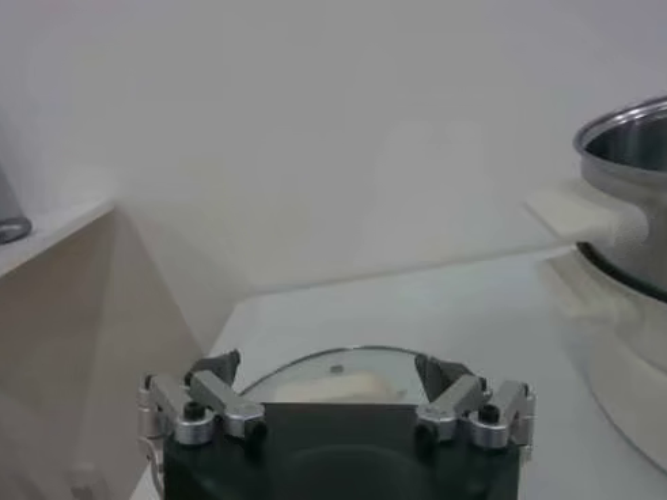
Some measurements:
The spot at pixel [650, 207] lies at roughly 24.5 cm from the camera.
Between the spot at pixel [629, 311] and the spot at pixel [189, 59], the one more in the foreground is the spot at pixel [629, 311].
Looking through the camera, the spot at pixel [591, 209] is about 26.9 cm away.
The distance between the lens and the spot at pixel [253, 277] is 71.6 cm.
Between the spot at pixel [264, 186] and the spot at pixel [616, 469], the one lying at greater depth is the spot at pixel [264, 186].
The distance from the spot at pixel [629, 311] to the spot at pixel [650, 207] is 6.8 cm.
